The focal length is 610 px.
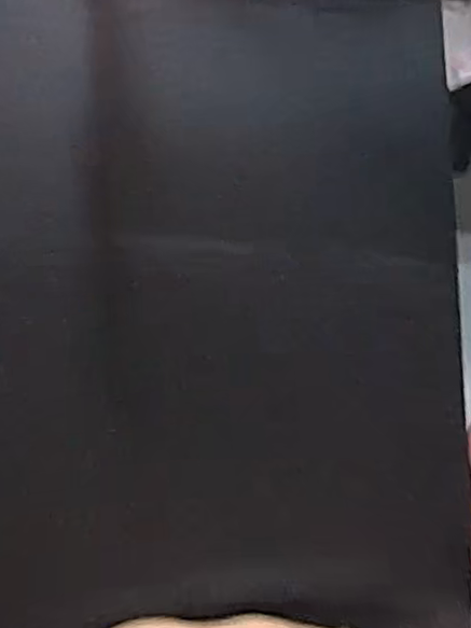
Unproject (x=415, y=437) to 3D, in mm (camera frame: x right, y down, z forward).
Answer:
(135, 90, 506)

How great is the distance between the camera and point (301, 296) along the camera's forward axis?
0.49 metres

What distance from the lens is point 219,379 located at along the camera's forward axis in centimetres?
49.1

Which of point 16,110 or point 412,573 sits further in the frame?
point 412,573

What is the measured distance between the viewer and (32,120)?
0.43m

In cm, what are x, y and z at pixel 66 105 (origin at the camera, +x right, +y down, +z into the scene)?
(-12.9, -15.9, 43.9)

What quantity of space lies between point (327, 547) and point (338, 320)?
16.7 centimetres

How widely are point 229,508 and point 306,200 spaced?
0.789ft

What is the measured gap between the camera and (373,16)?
0.47 metres

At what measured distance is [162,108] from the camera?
1.500ft

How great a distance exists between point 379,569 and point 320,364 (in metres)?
0.15

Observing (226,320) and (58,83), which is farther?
(226,320)

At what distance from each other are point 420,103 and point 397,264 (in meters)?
0.13

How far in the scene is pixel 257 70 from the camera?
1.521 feet

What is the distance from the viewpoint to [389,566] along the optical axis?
500 mm

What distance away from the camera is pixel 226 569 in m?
0.48

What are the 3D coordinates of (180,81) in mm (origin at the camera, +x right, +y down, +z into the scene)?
(-43, -183, 457)

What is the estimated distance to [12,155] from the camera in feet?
1.43

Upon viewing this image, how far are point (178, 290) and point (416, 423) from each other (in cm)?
20.9

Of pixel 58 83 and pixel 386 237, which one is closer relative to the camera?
pixel 58 83

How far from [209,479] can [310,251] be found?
19.1 centimetres
